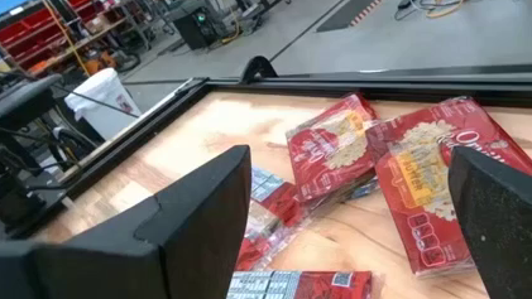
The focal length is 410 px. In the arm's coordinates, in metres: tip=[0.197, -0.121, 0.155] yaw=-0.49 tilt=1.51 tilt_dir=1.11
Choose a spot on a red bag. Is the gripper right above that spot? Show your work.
Red bag: at (286, 294)
Where the gripper would land: below the image
Offset right in the image ≈ -0.106 m
Offset up in the image ≈ 0.105 m
Image right, in the arm's axes = (cos(yaw), sin(yaw)) = (cos(-0.49), sin(-0.49)) = (0.882, -0.471)
Image up, in the arm's axes = (-sin(yaw), cos(yaw)) = (0.471, 0.882)
Move = offset right × image right + offset up × image up = -0.106 × (0.882, -0.471) + 0.105 × (0.471, 0.882) = (-0.044, 0.143) m
Target = tip + move = (0.197, -0.121) + (-0.044, 0.143) = (0.153, 0.022) m
Distance to move = √((-0.044)² + 0.143²) = 0.150 m
Lined up (within 0.02 m)? 0.150 ≥ 0.02, so no
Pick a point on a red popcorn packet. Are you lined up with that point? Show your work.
Red popcorn packet: at (415, 140)
Where the gripper would land: below the image
Offset right in the image ≈ 0.016 m
Offset up in the image ≈ 0.215 m
Image right, in the arm's axes = (cos(yaw), sin(yaw)) = (cos(-0.49), sin(-0.49)) = (0.882, -0.471)
Image up, in the arm's axes = (-sin(yaw), cos(yaw)) = (0.471, 0.882)
Move = offset right × image right + offset up × image up = 0.016 × (0.882, -0.471) + 0.215 × (0.471, 0.882) = (0.115, 0.182) m
Target = tip + move = (0.197, -0.121) + (0.115, 0.182) = (0.312, 0.061) m
Distance to move = √(0.115² + 0.182²) = 0.215 m
Lined up (within 0.02 m)? 0.215 ≥ 0.02, so no
